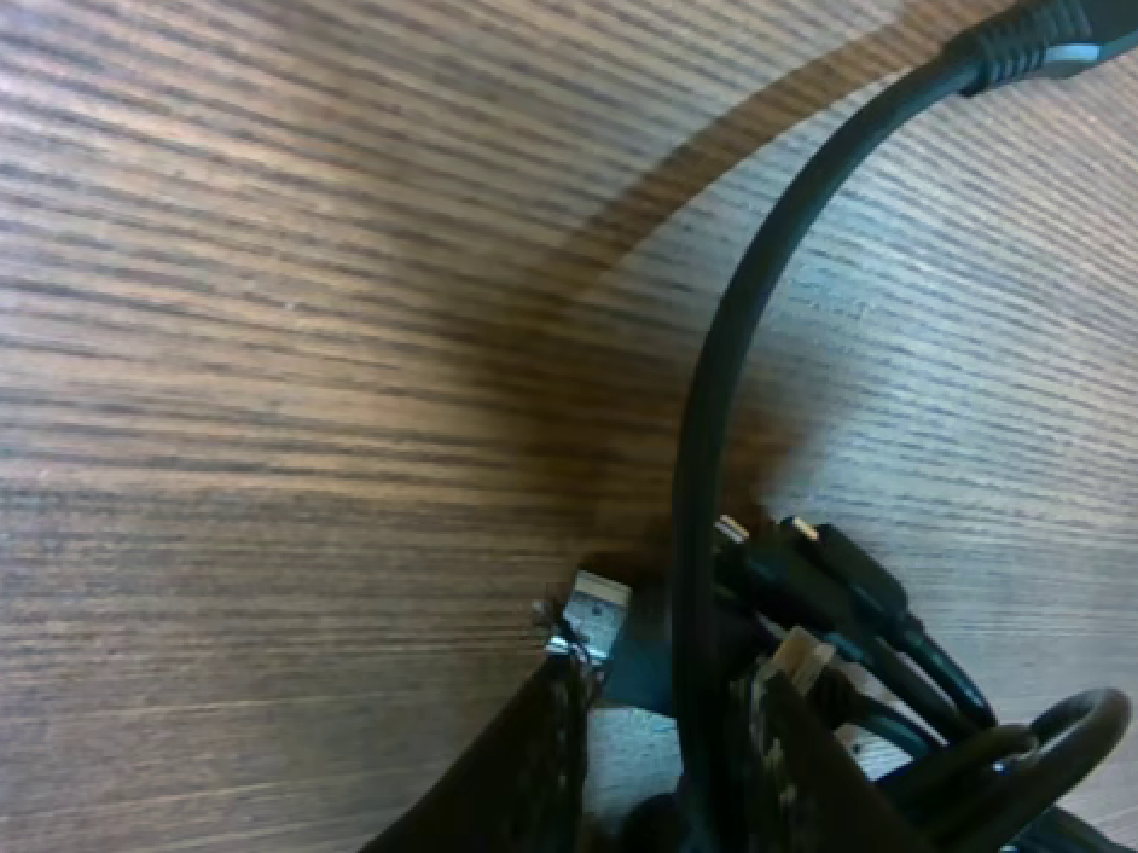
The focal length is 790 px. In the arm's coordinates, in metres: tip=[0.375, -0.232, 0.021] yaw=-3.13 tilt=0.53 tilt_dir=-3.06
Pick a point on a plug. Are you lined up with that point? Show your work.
Plug: at (1076, 22)
Spot straight below the gripper: (665, 697)
Offset right in the image ≈ 0.088 m
Offset up in the image ≈ 0.077 m
Image right, in the arm's axes = (cos(yaw), sin(yaw)) = (cos(-3.13), sin(-3.13)) = (-1.000, -0.012)
Image up, in the arm's axes = (-sin(yaw), cos(yaw)) = (0.012, -1.000)
Move = offset right · image right + offset up · image up = 0.088 · (-1.000, -0.012) + 0.077 · (0.012, -1.000) = (-0.087, -0.078) m
Target = tip + move = (0.375, -0.232) + (-0.087, -0.078) = (0.288, -0.310) m
Distance to move = √((-0.087)² + (-0.078)²) = 0.117 m
Lined up (within 0.02 m)? 0.117 ≥ 0.02, so no
